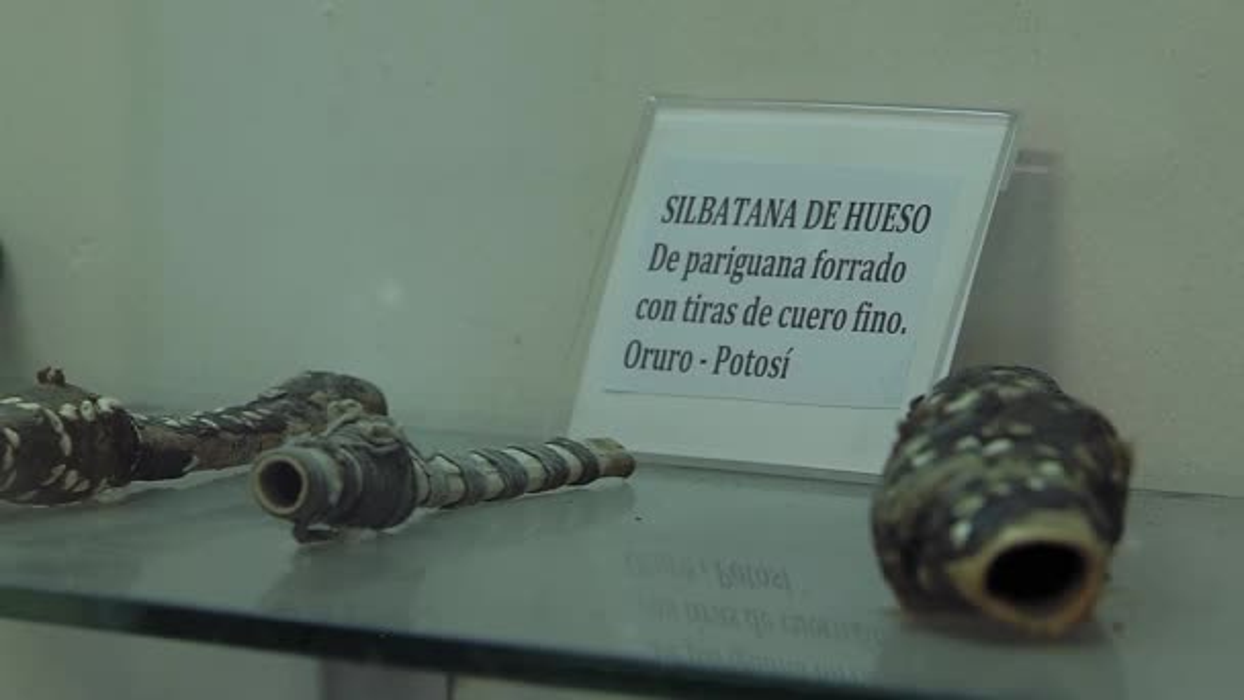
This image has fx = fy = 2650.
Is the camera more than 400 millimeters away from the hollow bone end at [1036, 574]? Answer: Yes
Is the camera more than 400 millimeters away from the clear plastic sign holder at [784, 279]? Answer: Yes
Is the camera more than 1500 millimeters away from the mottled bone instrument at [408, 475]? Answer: No
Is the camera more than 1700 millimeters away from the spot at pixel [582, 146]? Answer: No
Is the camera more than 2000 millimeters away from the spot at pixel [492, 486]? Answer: No
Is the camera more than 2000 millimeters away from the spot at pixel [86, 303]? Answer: No
